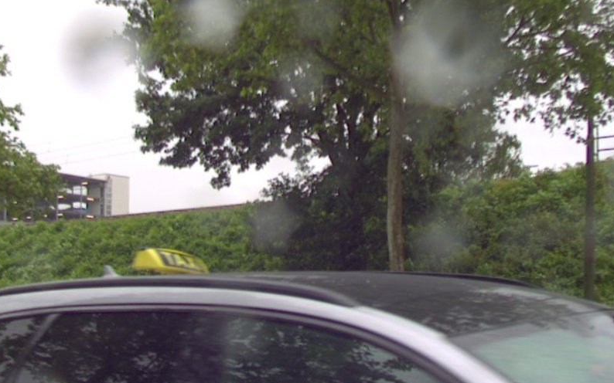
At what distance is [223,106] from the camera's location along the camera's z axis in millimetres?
23979

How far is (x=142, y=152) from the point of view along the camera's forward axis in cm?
2896

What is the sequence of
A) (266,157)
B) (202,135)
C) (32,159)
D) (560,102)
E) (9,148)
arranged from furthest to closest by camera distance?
(202,135)
(32,159)
(9,148)
(266,157)
(560,102)

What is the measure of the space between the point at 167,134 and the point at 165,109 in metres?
2.10

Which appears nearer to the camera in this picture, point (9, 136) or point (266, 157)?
point (266, 157)

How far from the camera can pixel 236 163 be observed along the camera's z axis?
83.5ft

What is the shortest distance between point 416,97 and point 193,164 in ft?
45.7

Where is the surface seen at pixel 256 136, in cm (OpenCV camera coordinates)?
(-155, -160, 2334)

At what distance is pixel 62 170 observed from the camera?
2888cm

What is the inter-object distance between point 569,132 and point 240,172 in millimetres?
11287

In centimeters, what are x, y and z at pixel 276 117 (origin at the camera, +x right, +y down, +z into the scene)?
(-100, -224, 2447)

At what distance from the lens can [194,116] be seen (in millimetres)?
25747

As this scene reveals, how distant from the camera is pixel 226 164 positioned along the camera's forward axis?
97.2 feet

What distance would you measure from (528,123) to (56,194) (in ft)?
58.7

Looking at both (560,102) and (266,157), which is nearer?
(560,102)

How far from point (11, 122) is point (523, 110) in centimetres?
1878

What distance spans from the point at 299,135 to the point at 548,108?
332 inches

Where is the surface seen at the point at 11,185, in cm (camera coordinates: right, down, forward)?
(-1033, -23, 2623)

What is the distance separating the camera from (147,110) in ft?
98.3

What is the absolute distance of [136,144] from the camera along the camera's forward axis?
2834cm

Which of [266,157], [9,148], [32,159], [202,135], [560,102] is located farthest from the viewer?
[202,135]

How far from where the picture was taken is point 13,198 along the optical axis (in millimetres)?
28456

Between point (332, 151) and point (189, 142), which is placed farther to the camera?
point (189, 142)
